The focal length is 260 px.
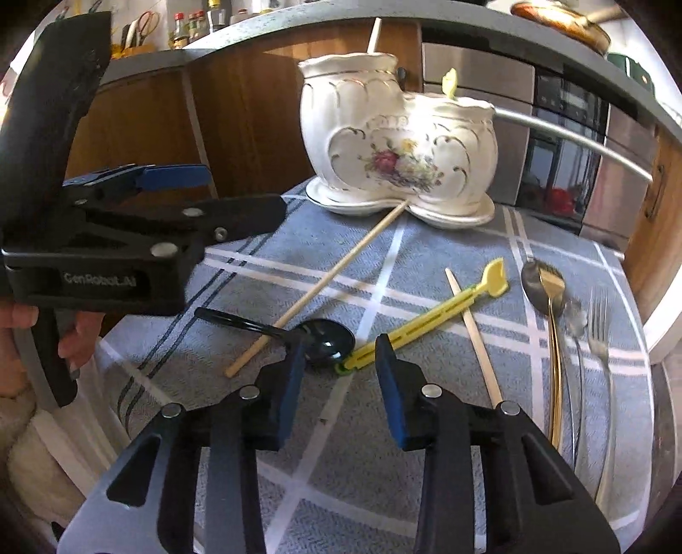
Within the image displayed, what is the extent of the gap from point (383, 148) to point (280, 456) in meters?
0.212

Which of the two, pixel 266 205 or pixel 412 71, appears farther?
pixel 412 71

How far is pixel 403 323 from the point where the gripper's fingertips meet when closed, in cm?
4.7

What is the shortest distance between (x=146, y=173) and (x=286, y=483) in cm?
19.5

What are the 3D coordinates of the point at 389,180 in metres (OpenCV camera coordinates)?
(0.043, -0.084, 0.208)

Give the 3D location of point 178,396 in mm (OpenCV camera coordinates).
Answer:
(-94, 69, 122)

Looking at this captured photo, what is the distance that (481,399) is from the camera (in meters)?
0.112

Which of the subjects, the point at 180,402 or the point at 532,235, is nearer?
the point at 180,402

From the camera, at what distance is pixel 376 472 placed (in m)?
0.092

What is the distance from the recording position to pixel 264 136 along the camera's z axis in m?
0.447

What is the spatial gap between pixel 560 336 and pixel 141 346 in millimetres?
298

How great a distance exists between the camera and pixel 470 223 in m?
0.194

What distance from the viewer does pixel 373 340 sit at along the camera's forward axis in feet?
0.484

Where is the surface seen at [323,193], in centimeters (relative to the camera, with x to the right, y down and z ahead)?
(-1.4, -8.1, 24.0)

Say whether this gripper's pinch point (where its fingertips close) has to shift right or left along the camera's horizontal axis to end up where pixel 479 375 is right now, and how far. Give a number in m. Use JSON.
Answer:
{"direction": "right", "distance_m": 0.076}

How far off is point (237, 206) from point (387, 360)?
84mm

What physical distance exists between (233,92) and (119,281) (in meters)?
0.516

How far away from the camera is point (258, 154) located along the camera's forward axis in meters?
0.478

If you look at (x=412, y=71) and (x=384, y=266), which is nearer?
(x=384, y=266)

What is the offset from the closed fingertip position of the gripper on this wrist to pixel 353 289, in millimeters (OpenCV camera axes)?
(9, -29, 49)

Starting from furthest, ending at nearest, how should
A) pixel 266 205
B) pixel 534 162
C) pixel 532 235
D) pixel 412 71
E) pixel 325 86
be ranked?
pixel 534 162 > pixel 412 71 > pixel 532 235 > pixel 325 86 > pixel 266 205

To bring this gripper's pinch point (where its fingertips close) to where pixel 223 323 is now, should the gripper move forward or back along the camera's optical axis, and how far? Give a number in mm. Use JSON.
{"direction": "forward", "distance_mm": 33}

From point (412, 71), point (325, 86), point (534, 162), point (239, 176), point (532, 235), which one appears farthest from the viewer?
point (534, 162)

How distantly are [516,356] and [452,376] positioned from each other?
0.046m

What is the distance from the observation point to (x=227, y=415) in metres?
0.064

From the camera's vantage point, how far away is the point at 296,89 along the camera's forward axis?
37.2 cm

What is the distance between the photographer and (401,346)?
140 millimetres
